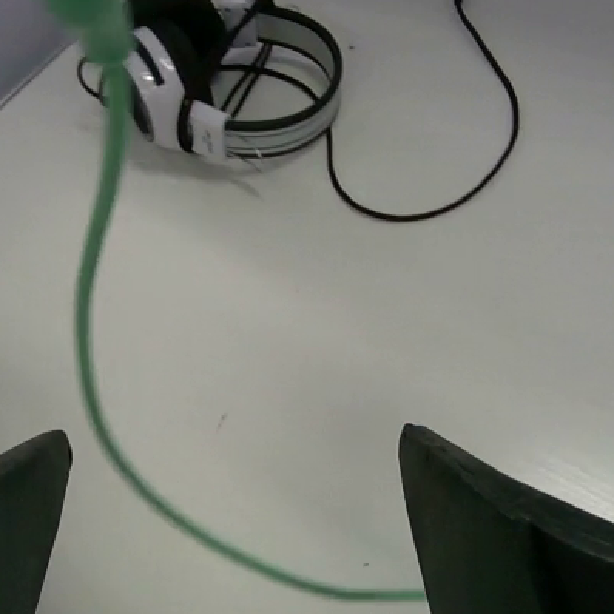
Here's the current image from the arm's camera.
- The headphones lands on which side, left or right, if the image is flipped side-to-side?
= right
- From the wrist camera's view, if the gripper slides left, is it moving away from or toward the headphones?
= toward
